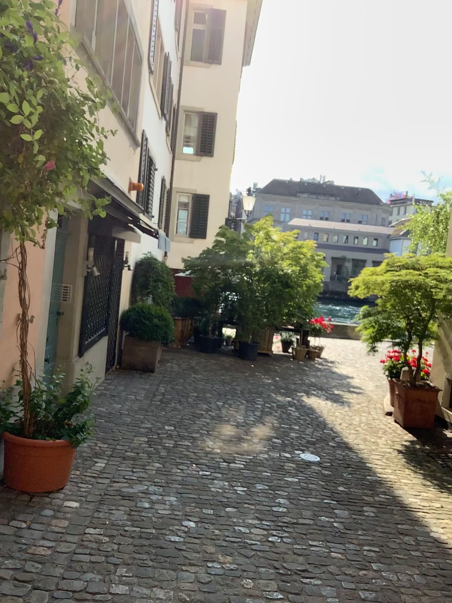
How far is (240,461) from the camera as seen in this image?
14.5 ft

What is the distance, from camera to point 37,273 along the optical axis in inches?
152

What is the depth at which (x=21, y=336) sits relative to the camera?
361 cm

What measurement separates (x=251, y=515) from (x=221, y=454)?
1.27 m

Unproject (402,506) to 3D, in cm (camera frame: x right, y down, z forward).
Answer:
(132, 155, 378)

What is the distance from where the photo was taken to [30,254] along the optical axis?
3.69 metres

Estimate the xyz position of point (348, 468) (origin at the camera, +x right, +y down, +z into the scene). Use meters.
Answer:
(1.10, 1.53, 4.57)

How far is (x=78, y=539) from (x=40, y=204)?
182 cm

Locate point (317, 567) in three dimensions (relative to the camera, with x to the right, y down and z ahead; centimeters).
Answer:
(50, 146, 275)

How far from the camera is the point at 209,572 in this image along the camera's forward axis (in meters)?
2.58

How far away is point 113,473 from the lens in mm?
3764

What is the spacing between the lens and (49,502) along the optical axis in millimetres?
3166

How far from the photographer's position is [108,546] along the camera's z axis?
270 centimetres

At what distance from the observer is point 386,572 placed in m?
2.80
